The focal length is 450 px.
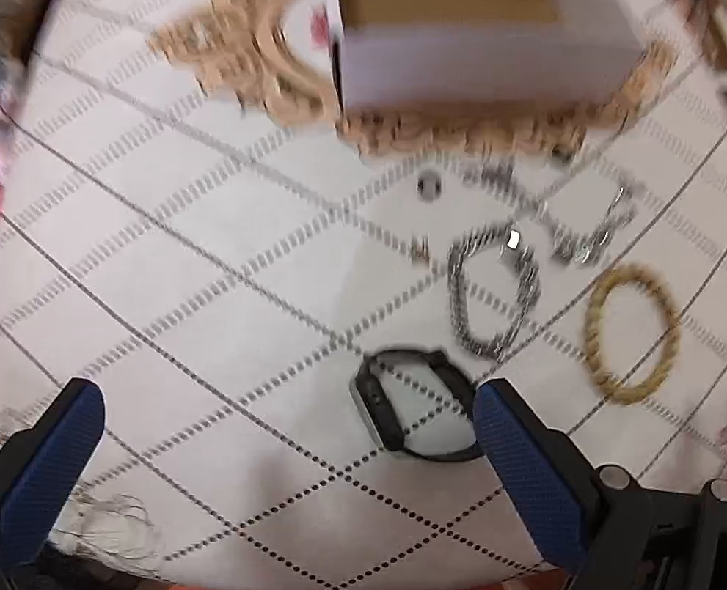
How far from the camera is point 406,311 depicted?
0.23m

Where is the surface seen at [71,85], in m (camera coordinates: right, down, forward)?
(-0.208, -0.151, 0.249)

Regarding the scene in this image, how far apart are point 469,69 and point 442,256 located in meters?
0.10

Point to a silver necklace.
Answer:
(598,242)

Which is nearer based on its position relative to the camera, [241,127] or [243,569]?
[243,569]

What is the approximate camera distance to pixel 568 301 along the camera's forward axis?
0.770 feet

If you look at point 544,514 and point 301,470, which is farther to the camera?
point 301,470

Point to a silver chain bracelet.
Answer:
(492, 295)

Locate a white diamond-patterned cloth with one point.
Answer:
(210,266)

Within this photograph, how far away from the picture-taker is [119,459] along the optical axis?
210mm

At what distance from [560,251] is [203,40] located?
0.27 meters

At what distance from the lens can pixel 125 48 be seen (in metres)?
0.26

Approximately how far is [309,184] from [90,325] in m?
0.15

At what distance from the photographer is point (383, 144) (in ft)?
0.81

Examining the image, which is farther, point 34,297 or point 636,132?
point 636,132

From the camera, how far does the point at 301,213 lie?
9.36 inches

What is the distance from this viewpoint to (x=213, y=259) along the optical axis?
232 millimetres

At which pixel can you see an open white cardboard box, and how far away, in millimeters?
(474, 46), 200 millimeters

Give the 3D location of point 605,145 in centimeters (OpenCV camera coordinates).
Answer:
(16.3, -9.1, 25.3)

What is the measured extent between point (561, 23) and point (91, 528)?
456 millimetres

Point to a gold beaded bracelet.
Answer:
(631, 332)

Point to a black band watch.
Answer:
(411, 413)

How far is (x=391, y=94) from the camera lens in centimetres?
23.2
